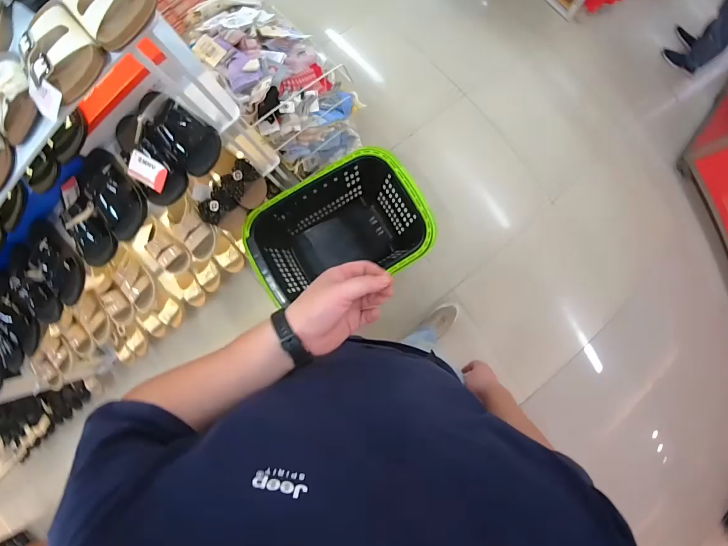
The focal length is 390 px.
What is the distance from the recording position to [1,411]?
42.80 inches

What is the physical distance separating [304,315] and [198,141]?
1.477 ft

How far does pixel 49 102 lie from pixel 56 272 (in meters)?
0.495

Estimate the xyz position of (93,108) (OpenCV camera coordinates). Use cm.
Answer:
(-54.8, -34.0, 59.7)

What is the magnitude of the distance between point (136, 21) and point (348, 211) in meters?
1.343

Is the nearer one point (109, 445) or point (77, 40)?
point (109, 445)

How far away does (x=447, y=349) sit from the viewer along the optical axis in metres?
1.597

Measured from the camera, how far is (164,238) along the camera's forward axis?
1.009 m

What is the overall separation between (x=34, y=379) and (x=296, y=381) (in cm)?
149.7

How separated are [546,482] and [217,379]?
34.3 centimetres

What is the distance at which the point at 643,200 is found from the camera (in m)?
2.147

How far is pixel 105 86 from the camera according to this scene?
1.962 ft

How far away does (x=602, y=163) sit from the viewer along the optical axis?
199.0 cm

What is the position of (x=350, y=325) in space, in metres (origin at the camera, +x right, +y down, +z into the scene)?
(-0.016, 0.064, 0.471)

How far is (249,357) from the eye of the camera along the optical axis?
15.68 inches

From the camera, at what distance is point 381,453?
0.292 meters

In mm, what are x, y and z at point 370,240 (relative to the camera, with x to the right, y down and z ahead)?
(30, -141, 1684)

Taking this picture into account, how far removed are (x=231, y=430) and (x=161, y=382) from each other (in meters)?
0.148

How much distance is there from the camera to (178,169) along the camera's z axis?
65.1 centimetres
